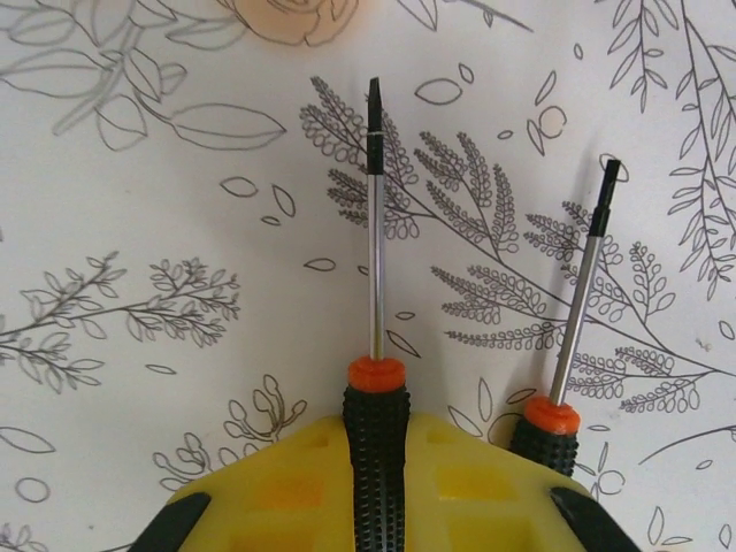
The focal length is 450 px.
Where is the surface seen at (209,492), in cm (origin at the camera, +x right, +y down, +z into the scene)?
(-2.3, 3.1, 6.4)

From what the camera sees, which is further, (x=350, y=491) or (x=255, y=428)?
(x=255, y=428)

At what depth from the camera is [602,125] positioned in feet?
0.294

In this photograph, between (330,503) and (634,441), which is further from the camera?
(634,441)

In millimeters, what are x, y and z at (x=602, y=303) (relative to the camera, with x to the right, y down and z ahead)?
(50, 6, 97)

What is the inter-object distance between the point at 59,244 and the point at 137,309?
19mm

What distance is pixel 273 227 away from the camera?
87 millimetres

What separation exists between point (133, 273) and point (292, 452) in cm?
4.6

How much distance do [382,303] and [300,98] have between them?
4.2 centimetres

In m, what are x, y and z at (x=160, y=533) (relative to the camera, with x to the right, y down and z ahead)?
(-0.027, 0.032, 0.056)

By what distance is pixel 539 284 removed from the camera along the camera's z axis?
0.095 meters

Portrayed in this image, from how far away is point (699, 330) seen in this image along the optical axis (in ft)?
0.329

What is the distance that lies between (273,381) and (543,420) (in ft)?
0.184

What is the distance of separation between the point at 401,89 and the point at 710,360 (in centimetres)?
9.2

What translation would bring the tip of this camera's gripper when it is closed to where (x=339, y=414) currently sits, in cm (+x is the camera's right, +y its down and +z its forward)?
(-0.9, -0.5, 0.2)

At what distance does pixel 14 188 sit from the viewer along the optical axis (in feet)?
0.268

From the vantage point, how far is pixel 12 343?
0.087 meters

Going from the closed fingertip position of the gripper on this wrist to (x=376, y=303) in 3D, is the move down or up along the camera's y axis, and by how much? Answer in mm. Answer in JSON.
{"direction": "up", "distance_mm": 29}

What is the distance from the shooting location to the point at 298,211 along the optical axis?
0.087 metres

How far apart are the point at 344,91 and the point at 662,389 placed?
96 mm

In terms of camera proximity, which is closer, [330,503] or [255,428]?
[330,503]

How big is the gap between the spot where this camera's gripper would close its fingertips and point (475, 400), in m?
0.023

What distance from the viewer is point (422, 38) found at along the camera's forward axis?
0.274 ft

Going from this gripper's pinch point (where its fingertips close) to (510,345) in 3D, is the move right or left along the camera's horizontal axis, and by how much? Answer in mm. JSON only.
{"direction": "right", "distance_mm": 28}

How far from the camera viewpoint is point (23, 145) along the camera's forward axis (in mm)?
81
